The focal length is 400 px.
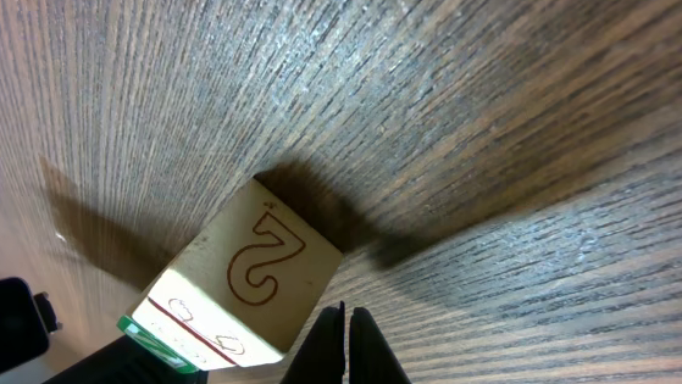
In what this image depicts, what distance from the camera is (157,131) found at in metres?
0.101

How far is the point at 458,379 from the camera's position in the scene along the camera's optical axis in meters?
0.118

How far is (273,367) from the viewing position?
7.87 inches

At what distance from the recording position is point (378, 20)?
0.180 ft

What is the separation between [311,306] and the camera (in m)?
0.086

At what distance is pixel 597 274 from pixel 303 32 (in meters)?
0.065

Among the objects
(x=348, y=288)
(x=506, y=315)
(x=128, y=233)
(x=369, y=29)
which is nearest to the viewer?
(x=369, y=29)

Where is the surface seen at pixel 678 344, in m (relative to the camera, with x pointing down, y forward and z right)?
(0.027, 0.070, 0.060)

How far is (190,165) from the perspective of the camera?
0.341 ft

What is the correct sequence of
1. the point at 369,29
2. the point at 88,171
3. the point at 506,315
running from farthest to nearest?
1. the point at 88,171
2. the point at 506,315
3. the point at 369,29

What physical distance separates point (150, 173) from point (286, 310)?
0.064m

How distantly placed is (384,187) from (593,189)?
35 millimetres

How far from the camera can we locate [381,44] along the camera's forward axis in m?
0.057

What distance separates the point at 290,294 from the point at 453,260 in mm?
35

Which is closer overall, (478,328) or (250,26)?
(250,26)

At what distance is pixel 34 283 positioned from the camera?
0.381m

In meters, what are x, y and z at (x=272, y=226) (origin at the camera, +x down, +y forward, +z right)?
(0.008, 0.089, -0.015)

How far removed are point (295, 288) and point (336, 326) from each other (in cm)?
1.2

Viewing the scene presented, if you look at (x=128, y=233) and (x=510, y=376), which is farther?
(x=128, y=233)

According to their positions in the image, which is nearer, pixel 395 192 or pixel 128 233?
pixel 395 192

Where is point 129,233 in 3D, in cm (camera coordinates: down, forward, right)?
(1.7, 16.2, -8.6)

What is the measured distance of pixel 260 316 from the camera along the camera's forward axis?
0.264 feet

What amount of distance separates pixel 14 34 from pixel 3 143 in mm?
82
